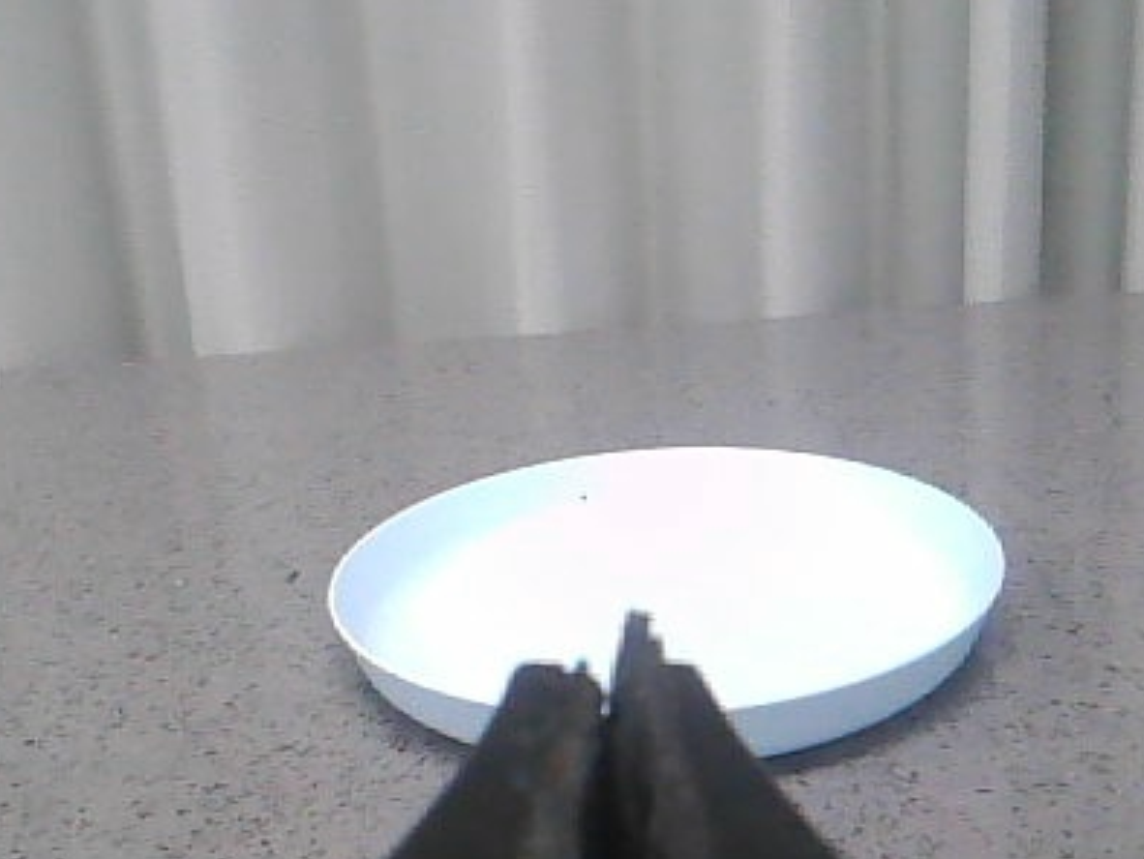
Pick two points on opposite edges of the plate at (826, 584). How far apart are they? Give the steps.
Physical span: about 17.5 cm
Opposite edges: (332, 583), (988, 610)
Span in pixels = sqrt((988 - 332)^2 + (610 - 583)^2) = 657 px
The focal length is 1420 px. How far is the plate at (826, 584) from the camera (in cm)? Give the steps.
Depth = focal length * physical span / span in pixels = 1420 * 17.5 / 657 = 37.8 cm
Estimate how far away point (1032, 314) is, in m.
0.721
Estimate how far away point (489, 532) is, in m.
0.456
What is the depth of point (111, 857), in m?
0.307
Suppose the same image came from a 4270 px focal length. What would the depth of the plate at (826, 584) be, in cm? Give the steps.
Depth = focal length * physical span / span in pixels = 4270 * 17.5 / 657 = 113.7 cm
